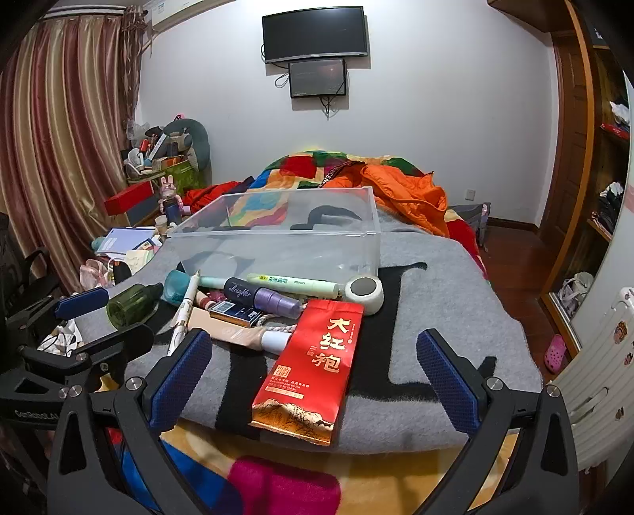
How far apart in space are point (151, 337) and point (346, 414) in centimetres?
14.0

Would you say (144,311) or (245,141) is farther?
(245,141)

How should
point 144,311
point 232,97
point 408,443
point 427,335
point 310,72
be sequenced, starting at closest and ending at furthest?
1. point 427,335
2. point 408,443
3. point 144,311
4. point 310,72
5. point 232,97

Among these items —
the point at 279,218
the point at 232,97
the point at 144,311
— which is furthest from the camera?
the point at 232,97

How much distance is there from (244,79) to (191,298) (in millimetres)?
1927

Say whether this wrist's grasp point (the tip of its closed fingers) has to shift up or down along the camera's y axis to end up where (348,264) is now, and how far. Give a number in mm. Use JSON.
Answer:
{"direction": "up", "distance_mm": 35}

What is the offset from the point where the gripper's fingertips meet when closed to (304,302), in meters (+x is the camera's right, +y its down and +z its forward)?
(-0.009, 0.004, 0.122)

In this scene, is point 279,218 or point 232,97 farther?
point 232,97

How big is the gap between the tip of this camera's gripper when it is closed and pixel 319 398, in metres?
0.052

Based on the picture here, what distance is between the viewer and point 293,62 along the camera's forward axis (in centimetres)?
129.0

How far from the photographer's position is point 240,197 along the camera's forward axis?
39.9 centimetres

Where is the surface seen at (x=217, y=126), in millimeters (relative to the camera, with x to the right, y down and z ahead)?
(-783, -1130, 1692)

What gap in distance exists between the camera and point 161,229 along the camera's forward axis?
1069 mm

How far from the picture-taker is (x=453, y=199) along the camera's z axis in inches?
69.30

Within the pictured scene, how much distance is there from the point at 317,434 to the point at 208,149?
2.081 metres

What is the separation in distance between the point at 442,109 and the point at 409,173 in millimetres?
1038

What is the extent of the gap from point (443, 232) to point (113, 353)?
2.196 ft

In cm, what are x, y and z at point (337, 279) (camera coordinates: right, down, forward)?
(2.7, 1.8, 26.5)

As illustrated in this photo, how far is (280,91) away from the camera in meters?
1.490

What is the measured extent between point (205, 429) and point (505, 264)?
187.8 centimetres

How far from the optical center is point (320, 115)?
5.161 feet

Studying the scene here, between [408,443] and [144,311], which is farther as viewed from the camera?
[144,311]

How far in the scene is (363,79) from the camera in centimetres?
135.3

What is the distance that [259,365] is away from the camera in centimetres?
19.2

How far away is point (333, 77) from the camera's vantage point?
4.330 ft

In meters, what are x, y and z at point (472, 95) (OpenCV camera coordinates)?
(1.213, -1.262, 1.213)

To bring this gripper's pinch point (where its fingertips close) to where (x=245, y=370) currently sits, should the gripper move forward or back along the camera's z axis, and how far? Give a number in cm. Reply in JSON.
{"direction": "forward", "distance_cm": 5.8}
